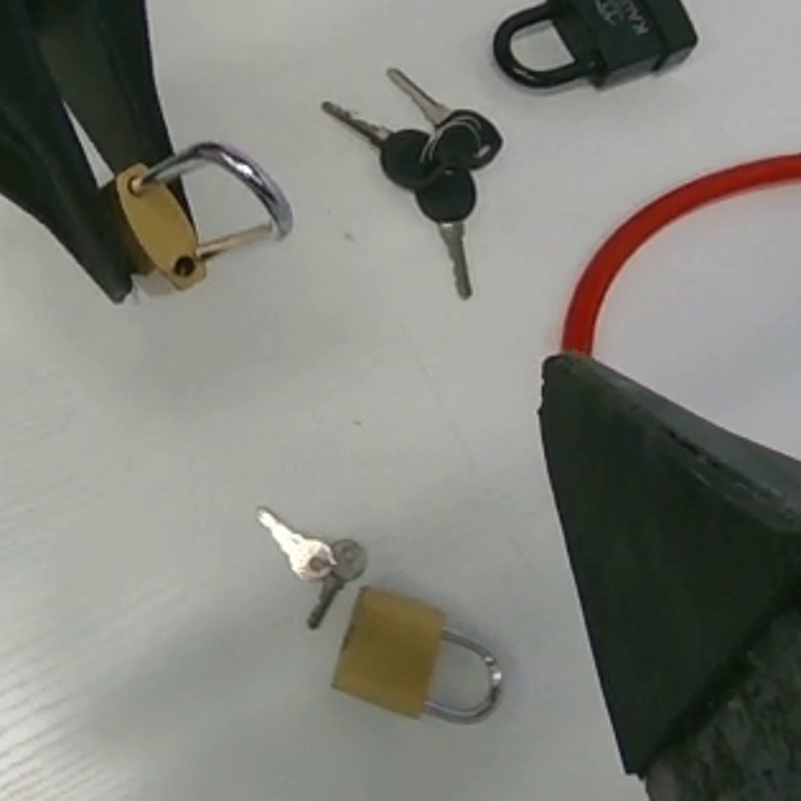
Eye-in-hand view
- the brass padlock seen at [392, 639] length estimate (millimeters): 60
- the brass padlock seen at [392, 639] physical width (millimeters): 36
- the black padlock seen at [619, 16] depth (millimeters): 451
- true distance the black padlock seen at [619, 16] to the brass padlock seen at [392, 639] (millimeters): 289
